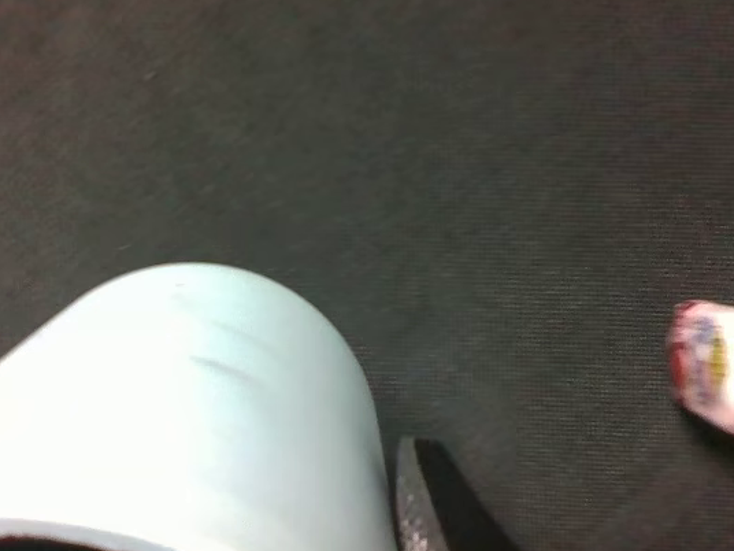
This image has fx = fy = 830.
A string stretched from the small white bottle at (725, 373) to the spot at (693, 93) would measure 11 centimeters.
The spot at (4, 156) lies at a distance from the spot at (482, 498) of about 23 centimeters.
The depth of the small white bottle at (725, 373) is 28 centimeters.
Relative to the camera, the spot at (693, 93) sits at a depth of 32 centimeters.
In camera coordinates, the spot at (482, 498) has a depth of 33 centimeters.
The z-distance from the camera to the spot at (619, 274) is 32 centimeters.
